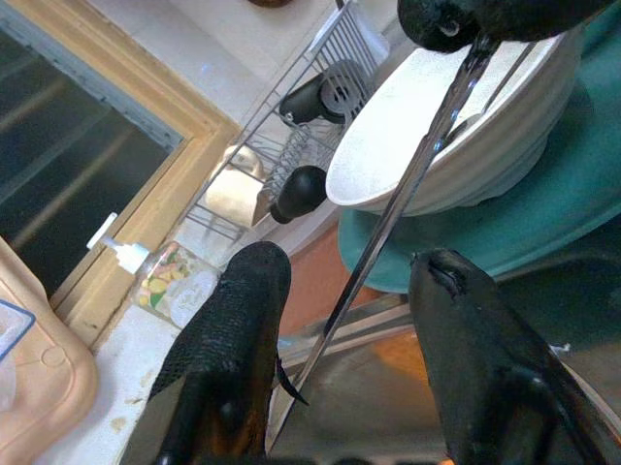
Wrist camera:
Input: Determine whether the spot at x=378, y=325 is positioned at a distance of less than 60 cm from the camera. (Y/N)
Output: Y
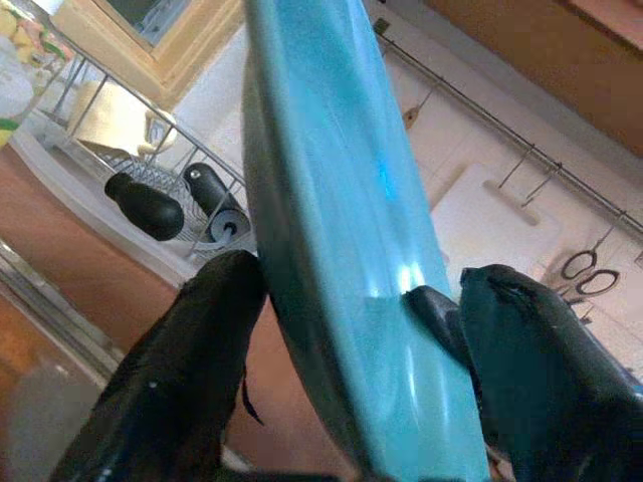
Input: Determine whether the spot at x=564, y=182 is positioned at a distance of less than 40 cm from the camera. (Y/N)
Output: N
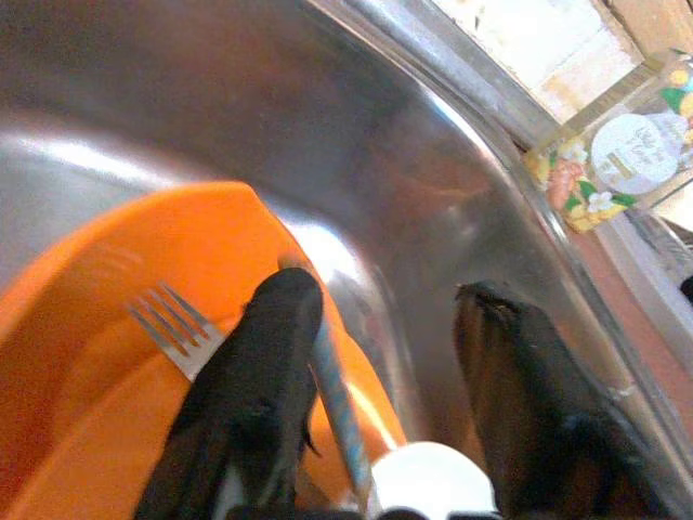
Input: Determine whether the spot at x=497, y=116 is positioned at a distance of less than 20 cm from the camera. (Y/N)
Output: N
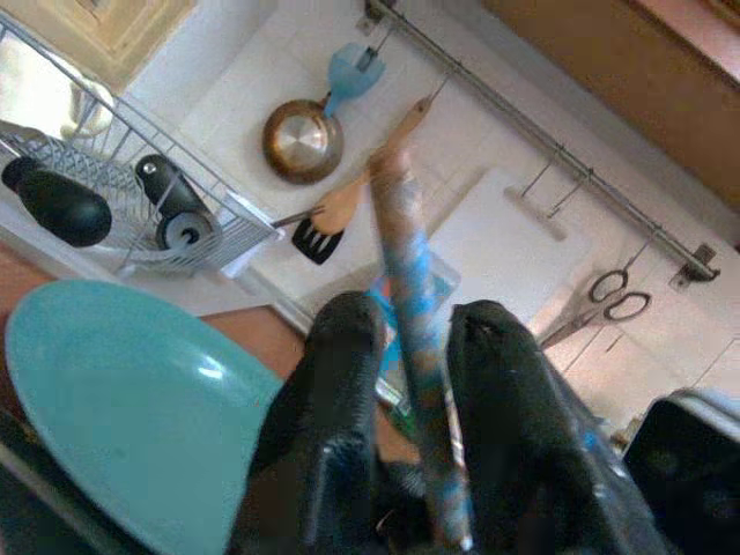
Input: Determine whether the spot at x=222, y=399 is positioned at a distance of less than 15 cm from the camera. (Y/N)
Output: N
